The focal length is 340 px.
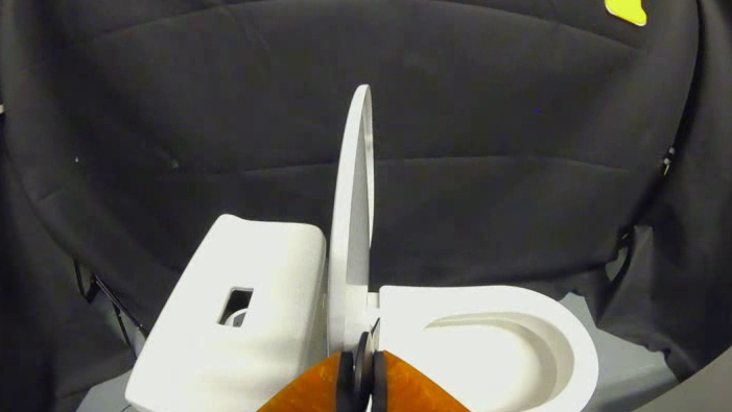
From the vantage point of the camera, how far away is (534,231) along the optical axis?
2.965 ft

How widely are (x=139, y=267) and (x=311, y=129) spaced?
674 mm

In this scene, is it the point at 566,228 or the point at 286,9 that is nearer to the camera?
the point at 286,9

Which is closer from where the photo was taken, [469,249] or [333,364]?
[333,364]

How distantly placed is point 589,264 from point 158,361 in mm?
1288

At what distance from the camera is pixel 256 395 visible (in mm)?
277

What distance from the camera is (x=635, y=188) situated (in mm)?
849

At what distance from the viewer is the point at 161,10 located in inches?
18.23

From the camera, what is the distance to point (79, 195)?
2.115ft

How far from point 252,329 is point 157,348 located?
12.0 centimetres

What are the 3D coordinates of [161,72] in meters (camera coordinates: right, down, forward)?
(-0.400, -0.308, 0.540)

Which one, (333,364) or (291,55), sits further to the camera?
(291,55)

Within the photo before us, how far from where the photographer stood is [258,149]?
0.68 m

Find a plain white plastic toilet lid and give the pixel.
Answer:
(354,219)

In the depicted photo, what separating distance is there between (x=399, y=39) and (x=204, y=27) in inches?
14.61

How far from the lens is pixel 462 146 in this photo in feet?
2.38

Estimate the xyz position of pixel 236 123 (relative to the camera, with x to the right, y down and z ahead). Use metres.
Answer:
(-0.259, -0.192, 0.637)

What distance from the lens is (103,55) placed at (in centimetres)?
48.3
